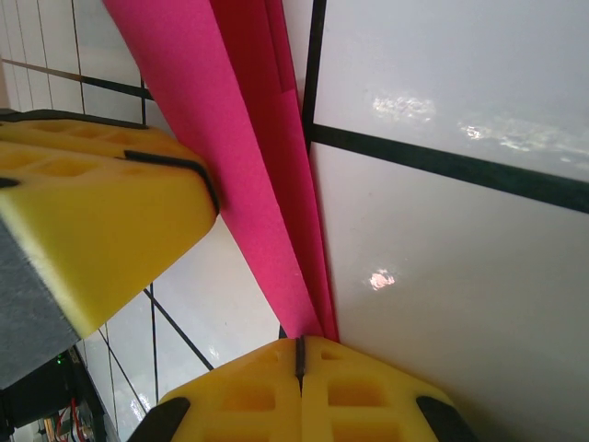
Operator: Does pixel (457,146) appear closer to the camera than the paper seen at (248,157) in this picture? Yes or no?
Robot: yes
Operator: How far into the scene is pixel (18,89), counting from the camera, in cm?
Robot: ~42 centimetres
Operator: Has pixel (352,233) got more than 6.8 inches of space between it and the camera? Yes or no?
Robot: no
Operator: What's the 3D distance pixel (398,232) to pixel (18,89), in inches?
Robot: ~20 inches
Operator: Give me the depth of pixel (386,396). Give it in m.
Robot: ~0.07 metres
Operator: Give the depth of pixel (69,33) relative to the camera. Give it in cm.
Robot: ~22 centimetres
